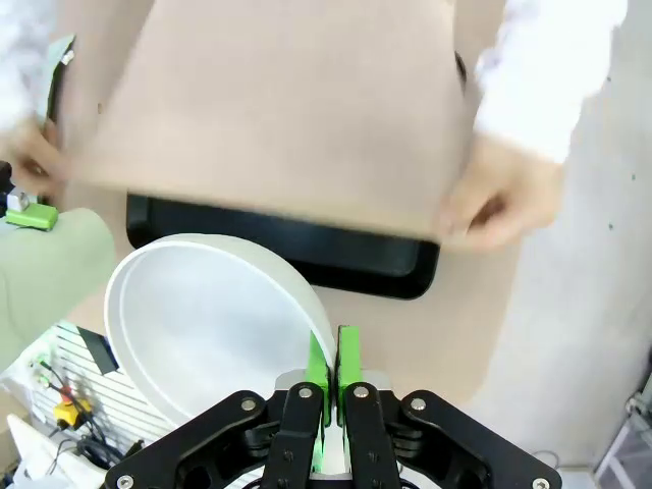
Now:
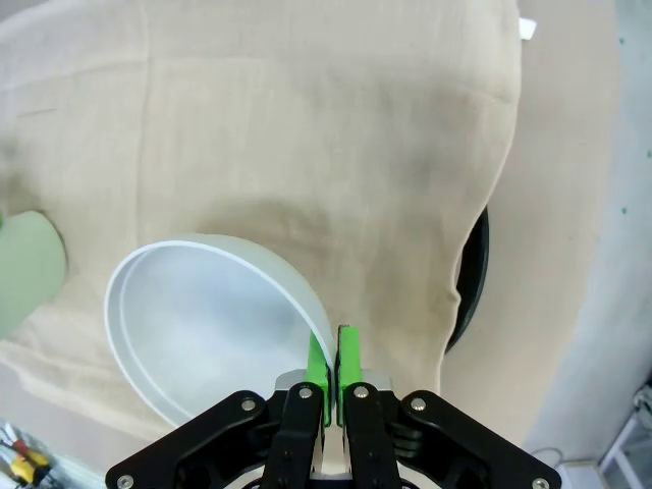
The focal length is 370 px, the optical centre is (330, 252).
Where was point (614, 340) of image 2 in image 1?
[604, 346]
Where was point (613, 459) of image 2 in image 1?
[608, 467]
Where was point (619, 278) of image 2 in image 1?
[607, 287]
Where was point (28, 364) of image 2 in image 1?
hidden
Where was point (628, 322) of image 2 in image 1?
[616, 329]
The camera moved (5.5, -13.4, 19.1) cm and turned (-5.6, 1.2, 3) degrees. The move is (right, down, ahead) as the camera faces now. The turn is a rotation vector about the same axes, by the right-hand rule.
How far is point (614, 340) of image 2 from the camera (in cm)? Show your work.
Same point in image 1: (604, 346)
Lens distortion: too large to triangulate
Estimated depth ≈ 116.2 cm
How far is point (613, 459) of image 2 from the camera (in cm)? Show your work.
Same point in image 1: (608, 467)
Lens distortion: too large to triangulate
Estimated depth ≈ 129.5 cm
